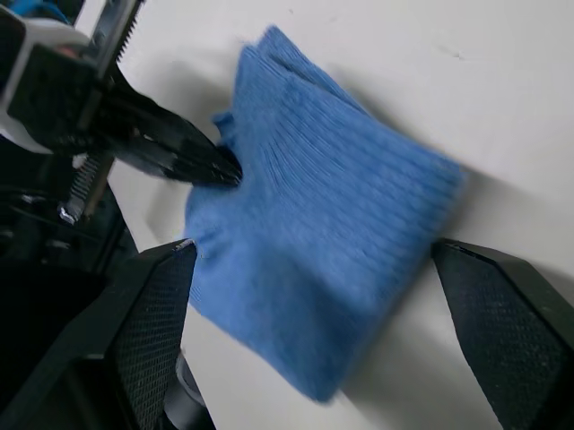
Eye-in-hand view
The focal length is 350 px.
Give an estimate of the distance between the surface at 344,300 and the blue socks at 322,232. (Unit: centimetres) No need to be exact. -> 2
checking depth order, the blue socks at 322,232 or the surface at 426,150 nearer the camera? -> surface at 426,150
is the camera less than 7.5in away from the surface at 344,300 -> yes
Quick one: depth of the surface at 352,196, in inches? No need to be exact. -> 4
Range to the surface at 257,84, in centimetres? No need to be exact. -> 14
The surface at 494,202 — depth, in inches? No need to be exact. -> 4
